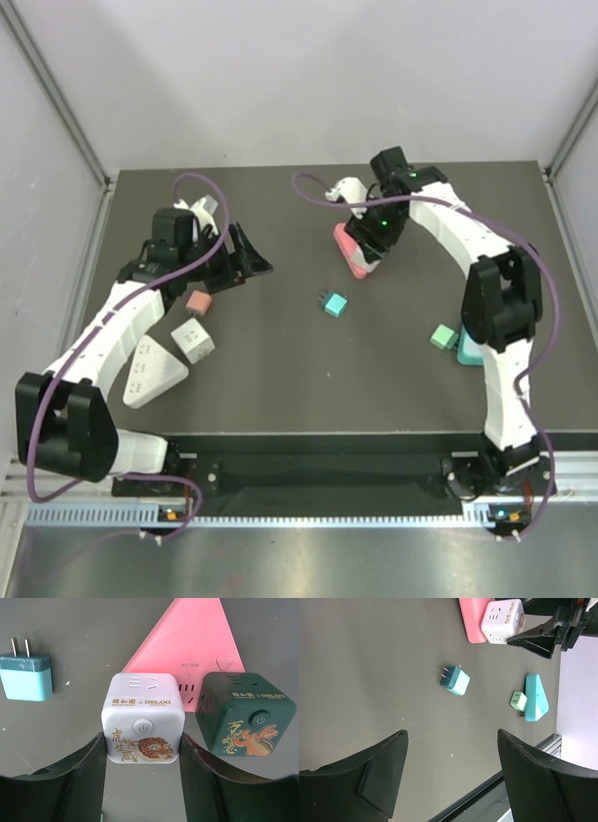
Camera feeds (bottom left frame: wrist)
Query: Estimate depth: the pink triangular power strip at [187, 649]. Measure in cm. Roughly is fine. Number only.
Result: 16
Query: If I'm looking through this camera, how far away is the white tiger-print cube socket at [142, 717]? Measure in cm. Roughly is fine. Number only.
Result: 12
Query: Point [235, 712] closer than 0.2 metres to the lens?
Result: Yes.
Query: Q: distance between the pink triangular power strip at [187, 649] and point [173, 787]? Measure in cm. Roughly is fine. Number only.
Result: 21
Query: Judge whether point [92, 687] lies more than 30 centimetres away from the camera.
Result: No.
